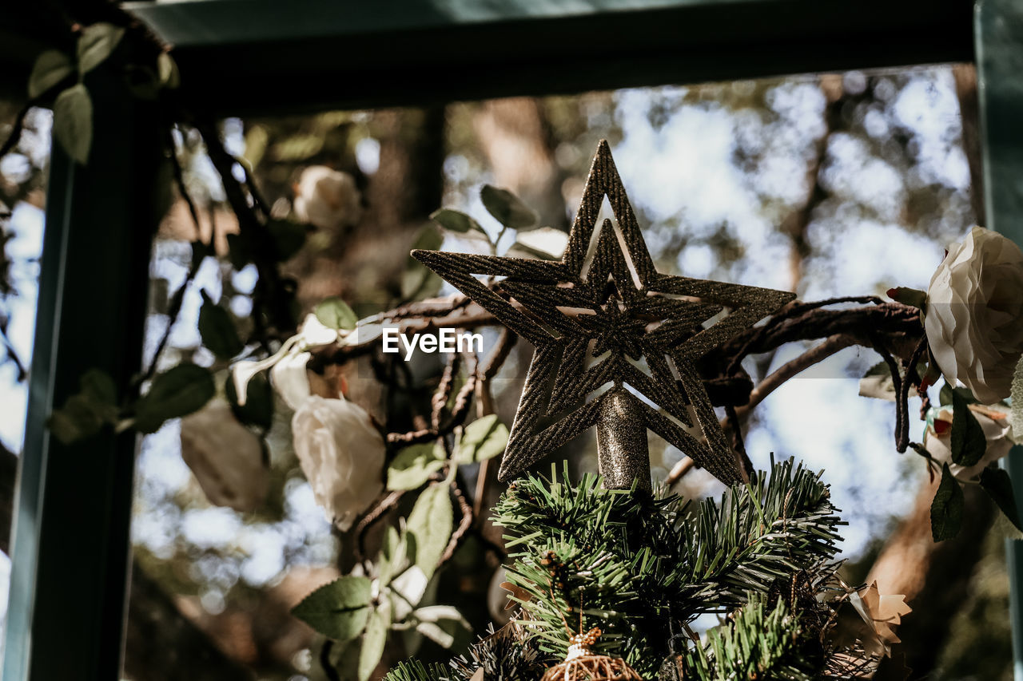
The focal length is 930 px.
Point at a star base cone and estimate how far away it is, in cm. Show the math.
Position in the image: (623, 443)
Edge pixels: (616, 389), (627, 488)
Size in pixels = √((627 − 616)² + (488 − 389)²) = 100 px
Real size ≈ 4.9 cm
Distance = focal length × real size ÷ size in pixels = 930 × 4.9 ÷ 100 = 45.6 cm
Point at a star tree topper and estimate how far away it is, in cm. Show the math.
Position in the image: (612, 339)
Edge pixels: (538, 259), (726, 481)
Size in pixels = √((726 − 538)² + (481 − 259)²) = 291 px
Real size ≈ 14.8 cm
Distance = focal length × real size ÷ size in pixels = 930 × 14.8 ÷ 291 = 47.3 cm
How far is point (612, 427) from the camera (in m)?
0.462
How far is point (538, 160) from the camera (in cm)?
76.6
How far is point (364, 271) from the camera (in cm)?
80.4
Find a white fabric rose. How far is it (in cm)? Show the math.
Position in the image: (339, 456)
Edge pixels: (320, 397), (357, 516)
Size in pixels = √((357 − 320)² + (516 − 397)²) = 125 px
Real size ≈ 8.1 cm
Distance = focal length × real size ÷ size in pixels = 930 × 8.1 ÷ 125 = 60.3 cm
